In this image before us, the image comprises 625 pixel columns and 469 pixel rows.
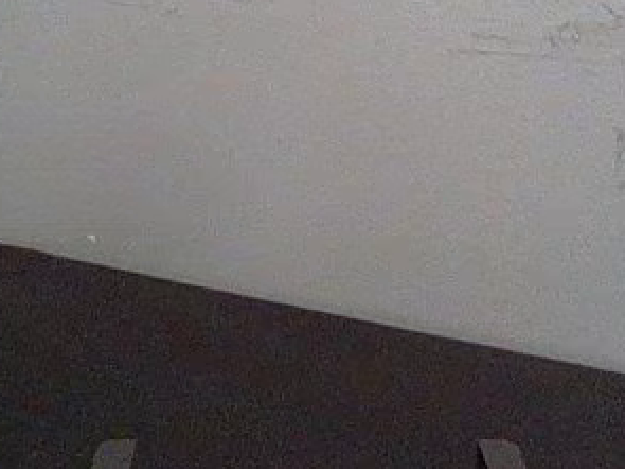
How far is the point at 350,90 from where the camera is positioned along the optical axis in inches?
15.02

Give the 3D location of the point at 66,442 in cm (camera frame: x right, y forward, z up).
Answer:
(-9.7, 32.6, -8.2)

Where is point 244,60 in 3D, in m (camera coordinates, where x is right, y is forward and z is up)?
(-0.032, 0.387, 0.081)

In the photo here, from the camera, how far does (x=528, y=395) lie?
0.377 metres

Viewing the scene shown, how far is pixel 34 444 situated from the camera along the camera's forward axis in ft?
1.063

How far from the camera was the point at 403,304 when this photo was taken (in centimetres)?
42.3

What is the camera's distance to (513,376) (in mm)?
387

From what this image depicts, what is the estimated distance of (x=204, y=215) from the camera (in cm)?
42.8

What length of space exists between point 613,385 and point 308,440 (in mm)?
148

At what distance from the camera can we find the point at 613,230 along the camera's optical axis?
0.383 metres

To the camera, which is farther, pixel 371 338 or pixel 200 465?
pixel 371 338

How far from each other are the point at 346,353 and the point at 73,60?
0.644 ft

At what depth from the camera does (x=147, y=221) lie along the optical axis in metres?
0.437

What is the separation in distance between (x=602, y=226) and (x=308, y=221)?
0.137 metres

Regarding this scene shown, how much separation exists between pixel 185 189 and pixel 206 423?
13.1 centimetres

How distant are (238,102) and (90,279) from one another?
122 mm

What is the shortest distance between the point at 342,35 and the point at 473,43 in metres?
0.058

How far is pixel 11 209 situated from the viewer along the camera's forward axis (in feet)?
1.490

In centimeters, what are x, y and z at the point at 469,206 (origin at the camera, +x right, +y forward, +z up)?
(7.3, 39.3, 1.3)

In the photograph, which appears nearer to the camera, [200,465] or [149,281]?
[200,465]
